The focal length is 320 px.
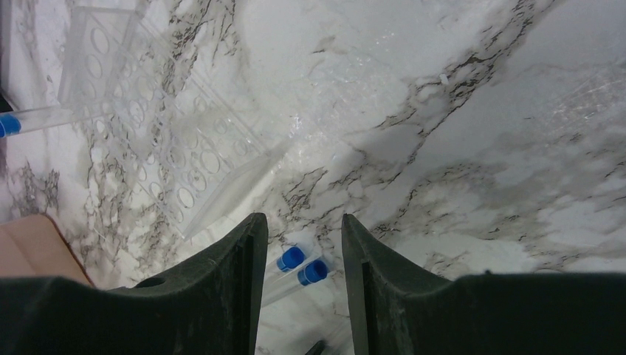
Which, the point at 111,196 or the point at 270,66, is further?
the point at 111,196

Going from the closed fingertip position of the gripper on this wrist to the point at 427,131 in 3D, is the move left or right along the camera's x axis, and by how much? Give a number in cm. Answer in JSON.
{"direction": "right", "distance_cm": 6.0}

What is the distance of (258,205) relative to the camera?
222mm

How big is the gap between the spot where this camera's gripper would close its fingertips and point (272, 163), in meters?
0.065

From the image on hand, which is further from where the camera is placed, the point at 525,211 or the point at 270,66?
the point at 270,66

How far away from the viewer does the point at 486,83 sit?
0.137m

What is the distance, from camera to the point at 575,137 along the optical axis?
130mm

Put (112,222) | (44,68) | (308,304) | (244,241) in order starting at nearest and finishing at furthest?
(244,241) < (308,304) < (44,68) < (112,222)

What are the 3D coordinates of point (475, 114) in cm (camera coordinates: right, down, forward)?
(7.2, -2.9, 14.3)

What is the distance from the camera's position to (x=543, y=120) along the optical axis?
13.3 cm

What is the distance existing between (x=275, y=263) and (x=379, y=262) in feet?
0.533

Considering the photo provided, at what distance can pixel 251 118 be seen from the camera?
0.197 m

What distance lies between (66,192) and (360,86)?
34.6 centimetres

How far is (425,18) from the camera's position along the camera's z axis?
0.137m

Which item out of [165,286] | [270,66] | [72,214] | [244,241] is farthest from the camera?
[72,214]

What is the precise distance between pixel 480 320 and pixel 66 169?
0.395 meters

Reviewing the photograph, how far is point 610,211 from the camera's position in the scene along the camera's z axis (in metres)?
0.134

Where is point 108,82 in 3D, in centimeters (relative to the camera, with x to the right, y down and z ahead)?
(-15.8, -7.4, 24.2)

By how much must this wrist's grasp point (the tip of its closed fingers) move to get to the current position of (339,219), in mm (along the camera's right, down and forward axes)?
(20, 6, 48)

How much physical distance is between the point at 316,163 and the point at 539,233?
0.117 meters

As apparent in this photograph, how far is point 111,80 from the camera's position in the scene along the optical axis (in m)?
0.240

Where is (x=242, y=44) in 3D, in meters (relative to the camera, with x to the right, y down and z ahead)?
(-0.041, -0.076, 0.181)

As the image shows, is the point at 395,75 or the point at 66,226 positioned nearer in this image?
the point at 395,75

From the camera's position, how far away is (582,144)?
0.426ft

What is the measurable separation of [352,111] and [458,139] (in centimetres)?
5.4

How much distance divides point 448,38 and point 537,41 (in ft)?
0.108

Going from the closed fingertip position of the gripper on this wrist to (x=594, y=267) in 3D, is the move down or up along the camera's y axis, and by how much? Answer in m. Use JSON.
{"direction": "down", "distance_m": 0.021}
